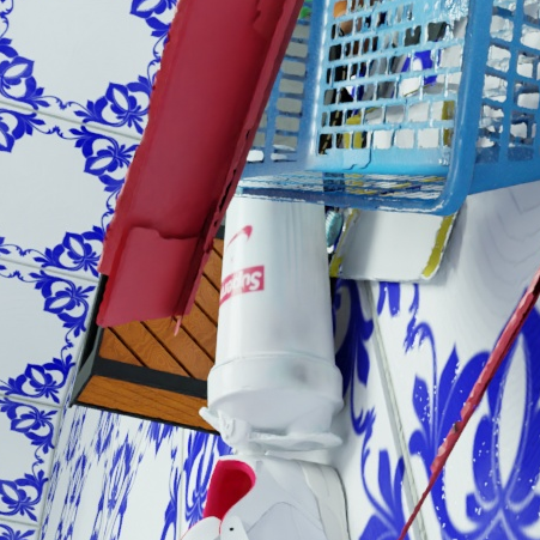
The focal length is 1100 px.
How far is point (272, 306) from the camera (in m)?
0.754
